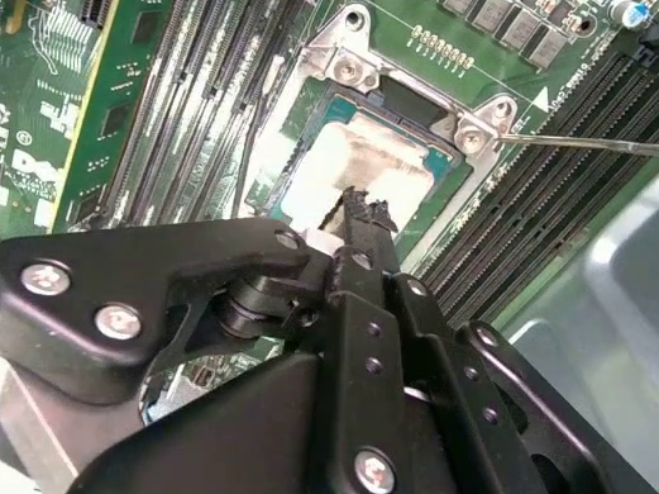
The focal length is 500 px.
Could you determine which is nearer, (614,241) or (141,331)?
(141,331)

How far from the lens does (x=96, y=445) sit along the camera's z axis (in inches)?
2.42

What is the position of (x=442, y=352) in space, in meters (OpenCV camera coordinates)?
(0.022, 0.020, 0.097)

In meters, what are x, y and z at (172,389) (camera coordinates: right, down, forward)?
(-0.074, 0.067, 0.233)

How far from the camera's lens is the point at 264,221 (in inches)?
4.59

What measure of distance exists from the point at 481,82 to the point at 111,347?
13.9 centimetres

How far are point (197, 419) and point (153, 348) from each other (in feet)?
0.039

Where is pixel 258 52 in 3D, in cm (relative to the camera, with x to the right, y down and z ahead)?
(-2.2, -6.0, 15.6)

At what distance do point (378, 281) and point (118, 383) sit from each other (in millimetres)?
68

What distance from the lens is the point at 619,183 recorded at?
17.8 cm

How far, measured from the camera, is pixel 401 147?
6.55 inches

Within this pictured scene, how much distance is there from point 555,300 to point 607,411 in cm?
5.1

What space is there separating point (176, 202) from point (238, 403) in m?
0.128

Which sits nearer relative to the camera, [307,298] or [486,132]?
[307,298]

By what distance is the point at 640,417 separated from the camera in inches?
5.83

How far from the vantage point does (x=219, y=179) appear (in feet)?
0.587

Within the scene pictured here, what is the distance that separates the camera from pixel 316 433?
0.225 feet

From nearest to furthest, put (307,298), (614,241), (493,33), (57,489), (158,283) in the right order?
(57,489) < (158,283) < (307,298) < (493,33) < (614,241)

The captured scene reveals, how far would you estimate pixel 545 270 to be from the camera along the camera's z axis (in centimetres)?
19.9

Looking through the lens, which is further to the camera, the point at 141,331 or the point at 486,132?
the point at 486,132

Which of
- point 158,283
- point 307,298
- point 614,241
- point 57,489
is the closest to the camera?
point 57,489

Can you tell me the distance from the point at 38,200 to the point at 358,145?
122 mm

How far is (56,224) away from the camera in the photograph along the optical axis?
154mm
